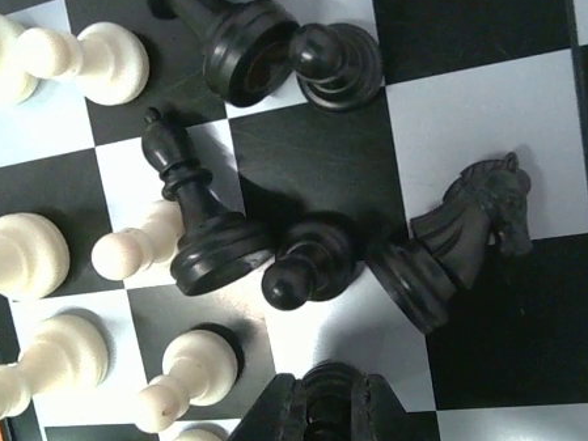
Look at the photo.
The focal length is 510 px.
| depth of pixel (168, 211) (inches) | 4 |
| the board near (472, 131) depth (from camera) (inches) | 4 |
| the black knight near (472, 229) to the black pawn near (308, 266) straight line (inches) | 1 |
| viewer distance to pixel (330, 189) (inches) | 4 |
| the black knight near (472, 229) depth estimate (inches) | 3 |
